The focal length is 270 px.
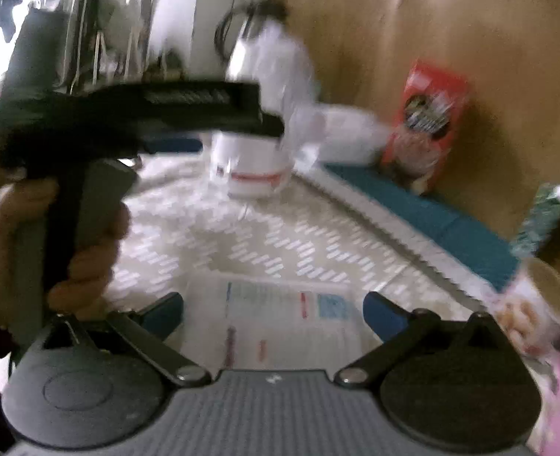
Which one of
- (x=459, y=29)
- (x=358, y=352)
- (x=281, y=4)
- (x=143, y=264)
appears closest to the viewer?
(x=358, y=352)

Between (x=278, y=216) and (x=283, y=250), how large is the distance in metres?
0.04

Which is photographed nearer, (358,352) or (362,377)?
(362,377)

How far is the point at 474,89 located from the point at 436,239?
275 mm

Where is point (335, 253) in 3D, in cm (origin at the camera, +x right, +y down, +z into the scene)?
(4.5, 2.1, 22.0)

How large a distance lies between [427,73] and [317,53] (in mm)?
300

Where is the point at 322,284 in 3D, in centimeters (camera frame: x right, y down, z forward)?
(3.1, 4.0, 19.1)

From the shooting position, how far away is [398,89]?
415 millimetres

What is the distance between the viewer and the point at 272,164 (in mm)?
257

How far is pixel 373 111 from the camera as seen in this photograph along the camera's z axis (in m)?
0.47

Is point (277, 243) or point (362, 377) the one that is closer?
point (362, 377)

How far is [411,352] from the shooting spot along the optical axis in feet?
0.22

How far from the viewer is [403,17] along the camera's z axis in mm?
343

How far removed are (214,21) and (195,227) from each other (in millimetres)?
655

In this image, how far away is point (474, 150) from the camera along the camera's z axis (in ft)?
1.15

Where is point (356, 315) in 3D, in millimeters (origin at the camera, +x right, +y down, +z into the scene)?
(51, 58, 172)

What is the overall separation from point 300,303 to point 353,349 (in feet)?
0.15

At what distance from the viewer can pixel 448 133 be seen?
297mm

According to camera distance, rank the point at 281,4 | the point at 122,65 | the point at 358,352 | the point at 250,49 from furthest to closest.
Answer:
1. the point at 122,65
2. the point at 281,4
3. the point at 250,49
4. the point at 358,352

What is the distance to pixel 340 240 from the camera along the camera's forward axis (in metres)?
0.23

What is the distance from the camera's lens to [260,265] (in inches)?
7.76

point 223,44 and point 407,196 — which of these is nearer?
point 407,196

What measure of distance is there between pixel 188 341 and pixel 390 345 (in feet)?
0.38
